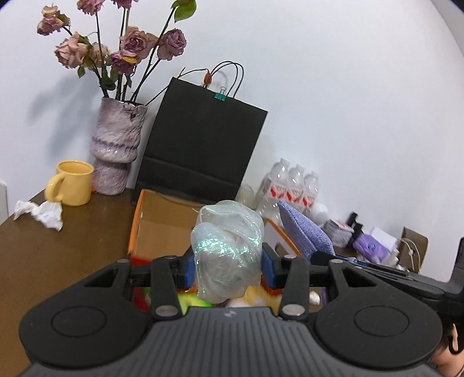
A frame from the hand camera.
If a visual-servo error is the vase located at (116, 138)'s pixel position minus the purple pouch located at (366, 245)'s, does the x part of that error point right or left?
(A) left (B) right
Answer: (A) left
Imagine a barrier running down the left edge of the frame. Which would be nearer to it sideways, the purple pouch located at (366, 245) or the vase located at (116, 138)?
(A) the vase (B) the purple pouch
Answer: (A) the vase
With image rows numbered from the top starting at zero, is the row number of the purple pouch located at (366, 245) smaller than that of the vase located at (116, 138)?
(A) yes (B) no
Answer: (B) no
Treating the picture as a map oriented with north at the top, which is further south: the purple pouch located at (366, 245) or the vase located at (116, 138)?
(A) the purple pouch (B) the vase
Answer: (A) the purple pouch
